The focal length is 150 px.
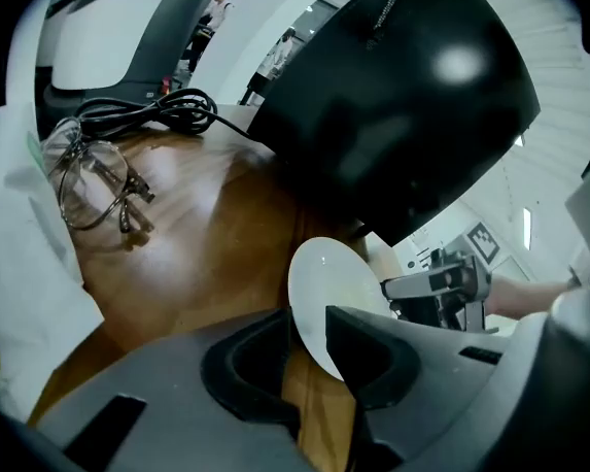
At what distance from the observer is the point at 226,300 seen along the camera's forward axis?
13.5 centimetres

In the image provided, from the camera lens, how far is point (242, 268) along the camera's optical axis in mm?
162

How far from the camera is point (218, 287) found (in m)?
0.138

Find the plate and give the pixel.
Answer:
[335,290]

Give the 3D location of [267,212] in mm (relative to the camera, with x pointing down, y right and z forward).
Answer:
(-34, -42, 229)

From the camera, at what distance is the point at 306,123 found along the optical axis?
0.261 m

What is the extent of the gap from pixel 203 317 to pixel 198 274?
0.040 meters

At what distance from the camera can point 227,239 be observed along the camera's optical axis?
17.1 centimetres

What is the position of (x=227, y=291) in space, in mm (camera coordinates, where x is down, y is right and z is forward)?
(53, -66, 140)

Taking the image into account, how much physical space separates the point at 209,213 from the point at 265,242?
0.077 m

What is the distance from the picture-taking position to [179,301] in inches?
4.40

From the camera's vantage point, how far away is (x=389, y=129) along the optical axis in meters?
0.226

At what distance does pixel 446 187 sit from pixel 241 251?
0.430 metres

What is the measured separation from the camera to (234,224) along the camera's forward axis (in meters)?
0.187
